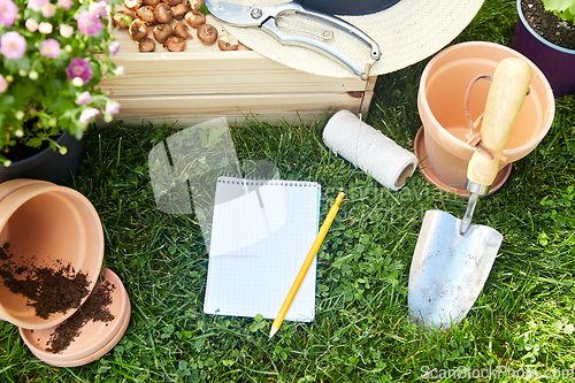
Euclidean the terracotta saucer at [87, 332]–the white notepad page at [261, 247]: 7.9 in
distance from camera to the yellow pencil: 30.7 in
the terracotta saucer at [87, 332] len: 4.1 in
breadth of the terracotta flower pot at [452, 117]: 5.5 in
the white notepad page at [261, 247] aperture needed: 4.6 in
gripper opening for the garden trowel: 3.2 in
